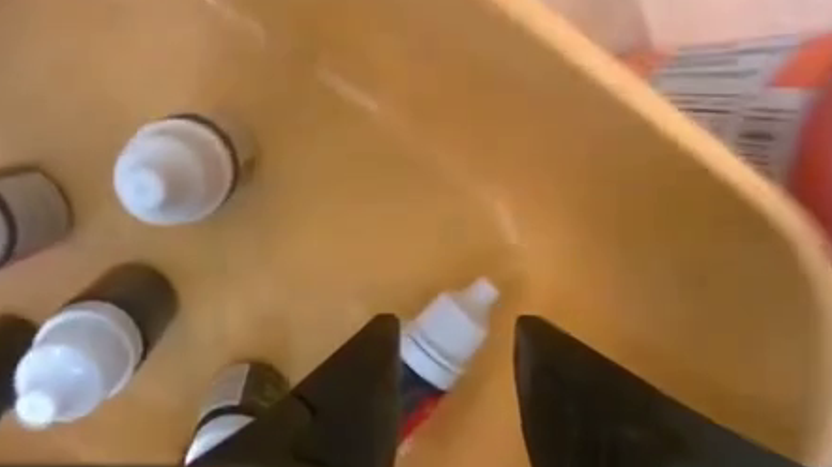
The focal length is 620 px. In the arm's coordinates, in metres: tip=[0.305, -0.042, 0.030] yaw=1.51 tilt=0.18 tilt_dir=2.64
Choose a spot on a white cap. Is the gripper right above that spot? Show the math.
White cap: at (459, 312)
Spot straight below the gripper: (443, 307)
Offset right in the picture: about 0.003 m
Offset up in the picture: about -0.001 m
Picture right, in the arm's axes = (cos(yaw), sin(yaw)) = (cos(1.51), sin(1.51)) = (0.061, 0.998)
Picture up, in the arm's axes = (-sin(yaw), cos(yaw)) = (-0.998, 0.061)
Move = offset right * picture right + offset up * picture up = 0.003 * (0.061, 0.998) + (-0.001) * (-0.998, 0.061) = (0.001, 0.003) m
Goal = tip + move = (0.305, -0.042) + (0.001, 0.003) = (0.306, -0.039) m
Length of the move = sqrt(0.001^2 + 0.003^2) = 0.003 m
Lined up (within 0.02 m)? 0.003 < 0.02, so yes
